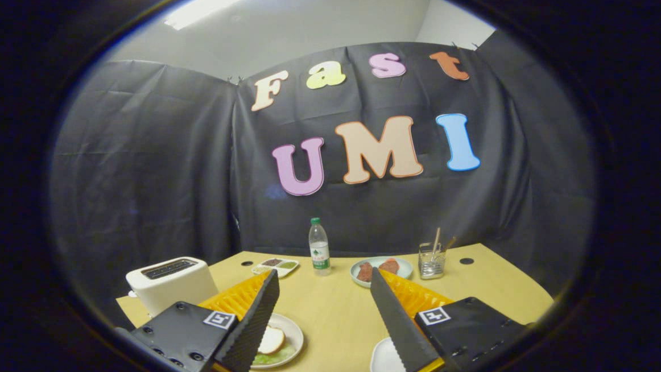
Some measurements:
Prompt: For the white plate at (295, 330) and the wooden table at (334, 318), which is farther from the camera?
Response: wooden table

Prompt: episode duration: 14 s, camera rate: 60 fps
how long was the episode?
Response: The episode was 14 s long.

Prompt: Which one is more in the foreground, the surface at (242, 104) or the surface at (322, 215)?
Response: surface at (322, 215)

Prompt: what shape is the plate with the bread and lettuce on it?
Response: Round

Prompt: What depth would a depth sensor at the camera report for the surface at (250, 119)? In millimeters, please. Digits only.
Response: 1146

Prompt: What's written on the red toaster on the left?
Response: The toaster on the left is white, not red, and I can't see any writing on it.

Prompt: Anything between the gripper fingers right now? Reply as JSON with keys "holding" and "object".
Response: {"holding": false, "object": null}

